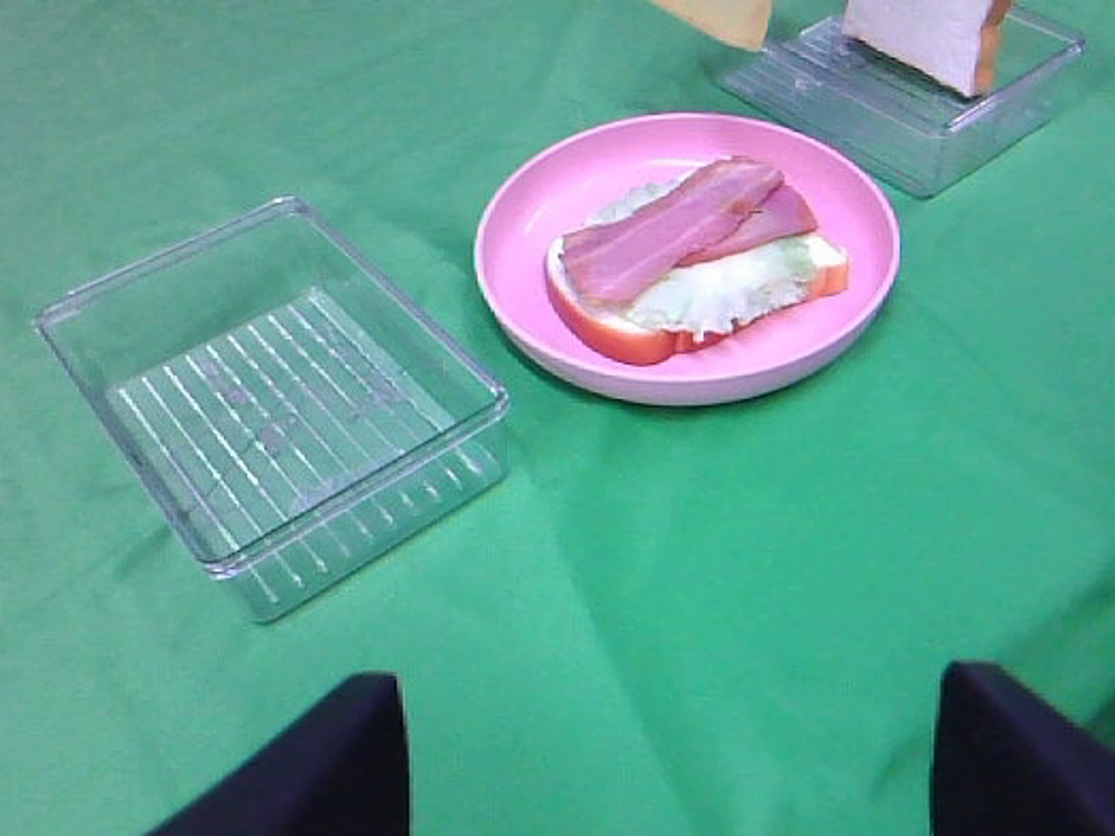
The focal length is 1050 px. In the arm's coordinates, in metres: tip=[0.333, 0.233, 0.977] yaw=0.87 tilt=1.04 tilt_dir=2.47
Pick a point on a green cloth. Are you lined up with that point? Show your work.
Green cloth: at (672, 649)
Going straight down, the gripper lands: below the picture
Gap right in the picture ≈ -0.002 m
Gap up in the picture ≈ 0.148 m
Picture right, in the arm's axes = (cos(yaw), sin(yaw)) = (cos(0.87), sin(0.87)) = (0.645, 0.764)
Picture up, in the arm's axes = (-sin(yaw), cos(yaw)) = (-0.764, 0.645)
Move = gap right * picture right + gap up * picture up = -0.002 * (0.645, 0.764) + 0.148 * (-0.764, 0.645) = (-0.114, 0.094) m
Target = tip + move = (0.333, 0.233) + (-0.114, 0.094) = (0.219, 0.327) m
Distance to move = sqrt((-0.114)^2 + 0.094^2) = 0.148 m
Lined up (within 0.02 m)? 0.148 >= 0.02, so no
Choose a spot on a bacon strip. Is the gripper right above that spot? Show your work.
Bacon strip: at (615, 261)
Going straight down, the gripper lands: below the picture
Gap right in the picture ≈ -0.028 m
Gap up in the picture ≈ 0.347 m
Picture right, in the arm's axes = (cos(yaw), sin(yaw)) = (cos(0.87), sin(0.87)) = (0.645, 0.764)
Picture up, in the arm's axes = (-sin(yaw), cos(yaw)) = (-0.764, 0.645)
Move = gap right * picture right + gap up * picture up = -0.028 * (0.645, 0.764) + 0.347 * (-0.764, 0.645) = (-0.283, 0.202) m
Target = tip + move = (0.333, 0.233) + (-0.283, 0.202) = (0.050, 0.435) m
Distance to move = sqrt((-0.283)^2 + 0.202^2) = 0.348 m
Lined up (within 0.02 m)? 0.348 >= 0.02, so no
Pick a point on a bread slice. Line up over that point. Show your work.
Bread slice: at (700, 303)
Going straight down, the gripper lands: below the picture
Gap right in the picture ≈ 0.013 m
Gap up in the picture ≈ 0.320 m
Picture right, in the arm's axes = (cos(yaw), sin(yaw)) = (cos(0.87), sin(0.87)) = (0.645, 0.764)
Picture up, in the arm's axes = (-sin(yaw), cos(yaw)) = (-0.764, 0.645)
Move = gap right * picture right + gap up * picture up = 0.013 * (0.645, 0.764) + 0.320 * (-0.764, 0.645) = (-0.236, 0.216) m
Target = tip + move = (0.333, 0.233) + (-0.236, 0.216) = (0.097, 0.449) m
Distance to move = sqrt((-0.236)^2 + 0.216^2) = 0.320 m
Already lined up (within 0.02 m)? 0.320 >= 0.02, so no
